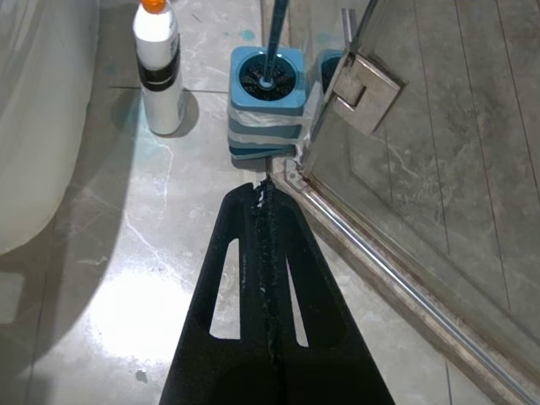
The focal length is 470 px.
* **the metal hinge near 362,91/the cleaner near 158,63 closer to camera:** the metal hinge
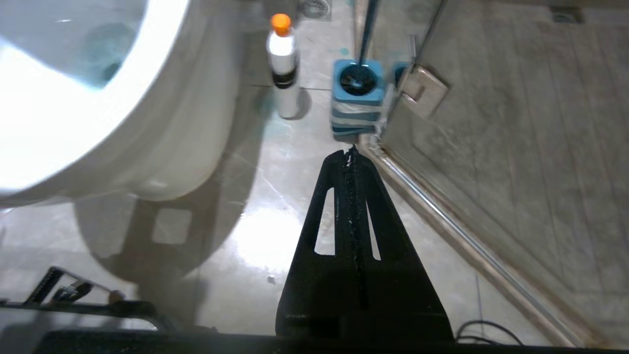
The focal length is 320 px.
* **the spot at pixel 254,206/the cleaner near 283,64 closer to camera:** the cleaner near 283,64
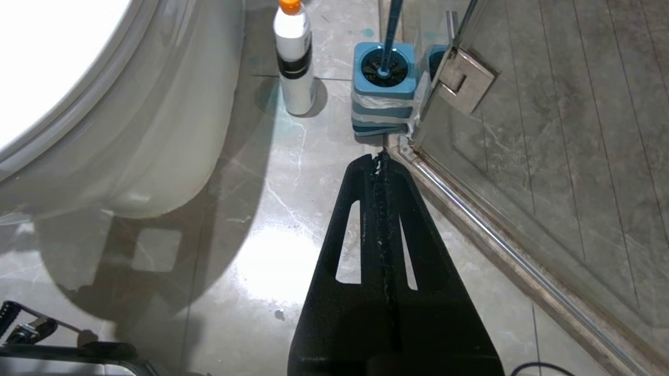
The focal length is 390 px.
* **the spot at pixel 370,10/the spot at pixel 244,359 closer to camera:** the spot at pixel 244,359
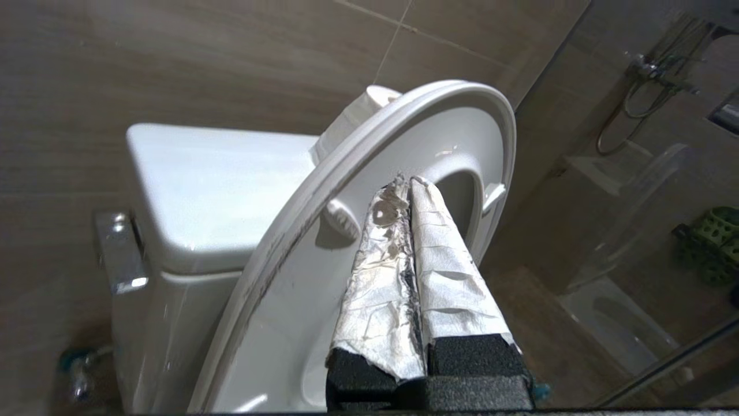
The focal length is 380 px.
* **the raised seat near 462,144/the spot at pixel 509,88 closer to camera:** the raised seat near 462,144
